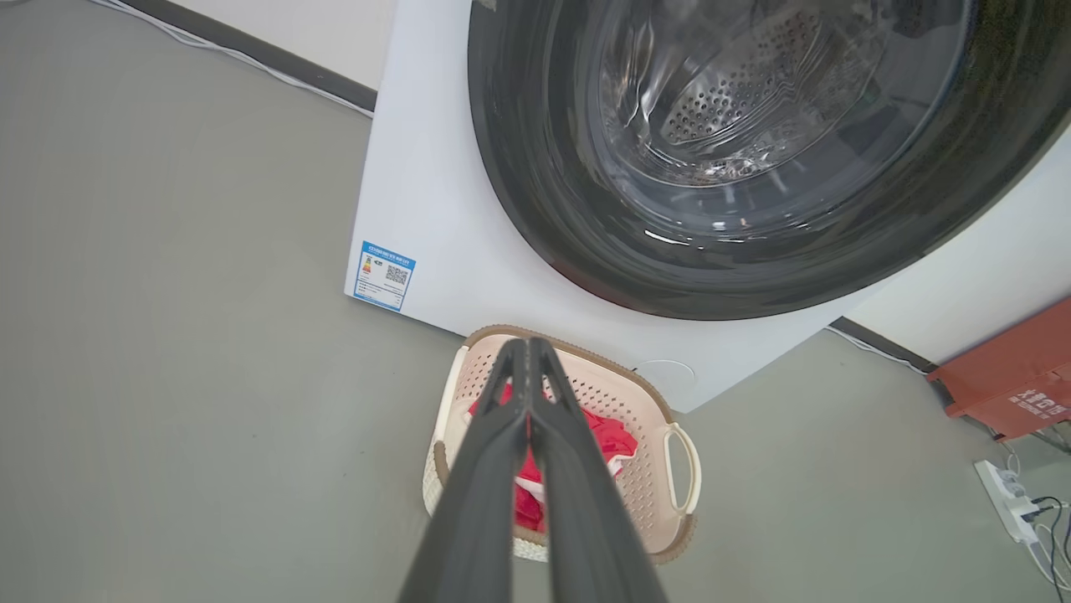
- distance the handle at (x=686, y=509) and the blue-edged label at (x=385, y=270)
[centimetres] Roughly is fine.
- 47 cm
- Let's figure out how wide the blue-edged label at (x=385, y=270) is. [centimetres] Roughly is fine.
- 7 cm
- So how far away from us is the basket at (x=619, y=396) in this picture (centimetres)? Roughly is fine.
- 57 cm
